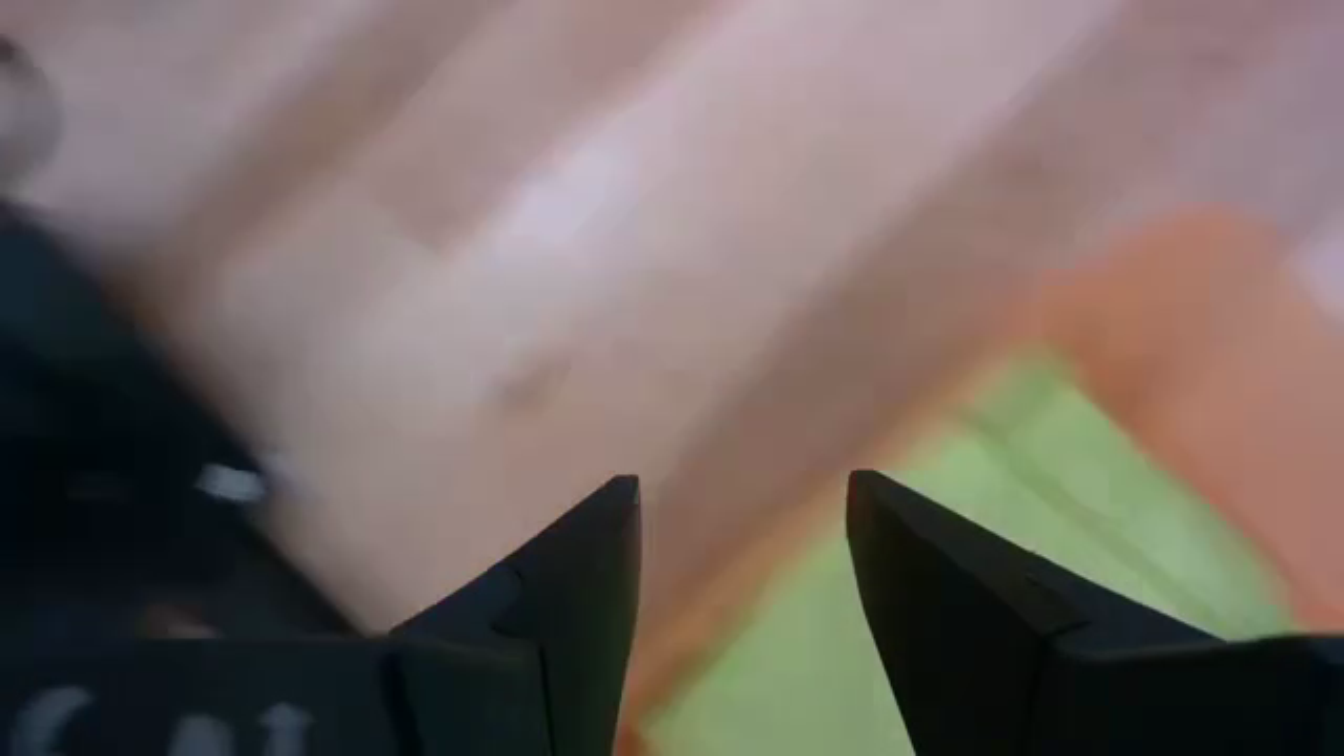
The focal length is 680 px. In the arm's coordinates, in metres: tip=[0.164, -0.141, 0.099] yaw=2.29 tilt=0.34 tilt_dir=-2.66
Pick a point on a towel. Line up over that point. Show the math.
Towel: pixel (809, 664)
Where the gripper would land: (682, 435)
Offset right in the image ≈ 0.043 m
Offset up in the image ≈ -0.079 m
Image right, in the arm's axes = (cos(yaw), sin(yaw)) = (cos(2.29), sin(2.29)) = (-0.659, 0.752)
Image up, in the arm's axes = (-sin(yaw), cos(yaw)) = (-0.752, -0.659)
Move = offset right · image right + offset up · image up = 0.043 · (-0.659, 0.752) + (-0.079) · (-0.752, -0.659) = (0.031, 0.084) m
Goal = tip + move = (0.164, -0.141) + (0.031, 0.084) = (0.195, -0.057) m
Distance to move = √(0.031² + 0.084²) = 0.090 m
Lined up before the move (within 0.02 m)? 0.090 ≥ 0.02, so no
